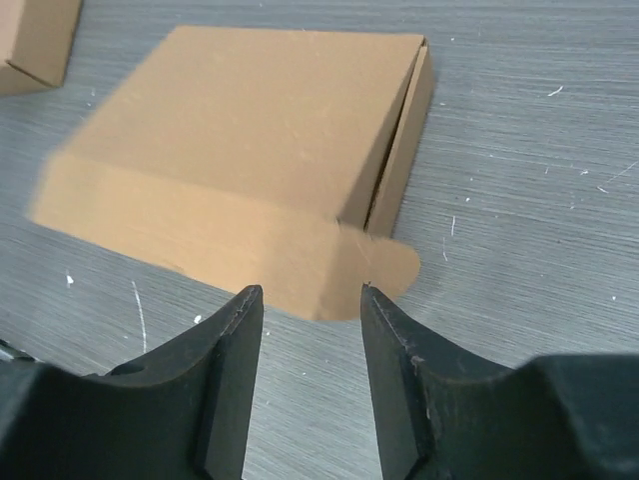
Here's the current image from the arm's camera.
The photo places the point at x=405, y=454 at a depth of 7.8 cm.
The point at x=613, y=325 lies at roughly 27.6 cm from the camera.
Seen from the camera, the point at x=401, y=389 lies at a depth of 7.8 cm.
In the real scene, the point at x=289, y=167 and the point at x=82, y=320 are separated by 33.8 cm, point to point.
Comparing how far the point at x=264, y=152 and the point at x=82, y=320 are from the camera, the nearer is the point at x=264, y=152.
